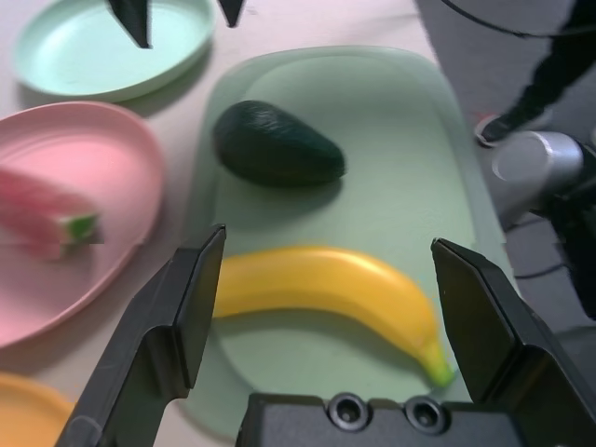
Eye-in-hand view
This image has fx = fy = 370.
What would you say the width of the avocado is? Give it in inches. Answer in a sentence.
For the avocado, the width is 1.9 inches.

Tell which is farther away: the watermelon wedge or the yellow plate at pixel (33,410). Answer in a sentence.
When the watermelon wedge and the yellow plate at pixel (33,410) are compared by camera distance, the farther is the watermelon wedge.

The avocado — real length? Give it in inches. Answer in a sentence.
Along its longest axis, the avocado measures 3.3 inches.

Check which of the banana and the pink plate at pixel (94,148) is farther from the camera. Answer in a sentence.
Given the banana and the pink plate at pixel (94,148), the farther one from the lens is the pink plate.

